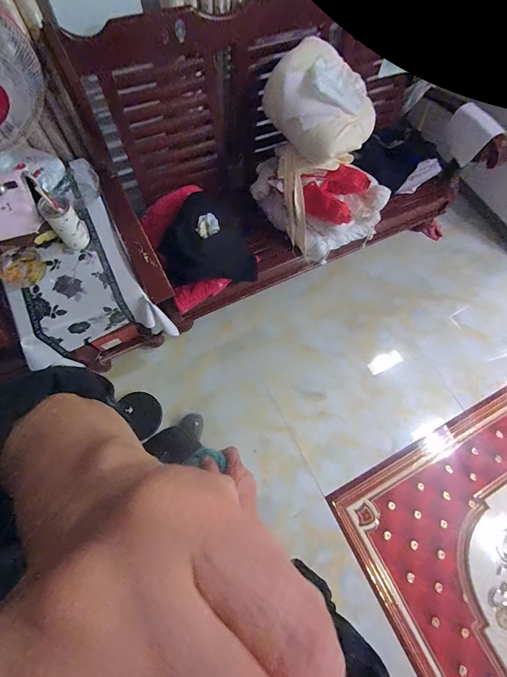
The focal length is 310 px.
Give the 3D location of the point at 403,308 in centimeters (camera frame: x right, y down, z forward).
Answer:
(74.6, -14.8, 153.2)

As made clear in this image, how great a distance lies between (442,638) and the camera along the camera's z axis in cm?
108.6

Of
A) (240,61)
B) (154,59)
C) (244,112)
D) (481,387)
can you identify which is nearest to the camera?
(154,59)

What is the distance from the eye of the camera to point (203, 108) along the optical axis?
1.182 m

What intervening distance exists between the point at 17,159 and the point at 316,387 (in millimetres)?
1399

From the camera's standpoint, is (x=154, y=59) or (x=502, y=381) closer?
(x=154, y=59)

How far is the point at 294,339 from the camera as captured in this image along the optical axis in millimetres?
1456

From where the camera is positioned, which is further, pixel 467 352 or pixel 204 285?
pixel 467 352

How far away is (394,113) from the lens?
144.8 centimetres

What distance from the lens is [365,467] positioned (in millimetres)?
1323

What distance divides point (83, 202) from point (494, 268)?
6.393 feet

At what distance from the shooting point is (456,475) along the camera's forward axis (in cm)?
129.7

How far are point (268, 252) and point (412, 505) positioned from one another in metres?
1.186

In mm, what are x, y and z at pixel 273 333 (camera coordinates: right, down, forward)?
(92, -24, 1448)

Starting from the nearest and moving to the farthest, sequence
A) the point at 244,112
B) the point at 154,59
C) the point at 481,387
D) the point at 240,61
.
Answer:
the point at 154,59
the point at 240,61
the point at 244,112
the point at 481,387

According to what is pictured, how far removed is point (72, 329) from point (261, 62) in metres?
1.145

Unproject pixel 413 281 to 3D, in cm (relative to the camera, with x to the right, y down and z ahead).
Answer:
(80.7, -28.7, 155.6)

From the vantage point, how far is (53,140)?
42.71 inches

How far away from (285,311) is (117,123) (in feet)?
3.179

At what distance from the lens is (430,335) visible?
1.498 m

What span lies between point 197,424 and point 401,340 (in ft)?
3.297

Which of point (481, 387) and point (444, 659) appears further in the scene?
point (481, 387)

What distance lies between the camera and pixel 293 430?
1.376 metres
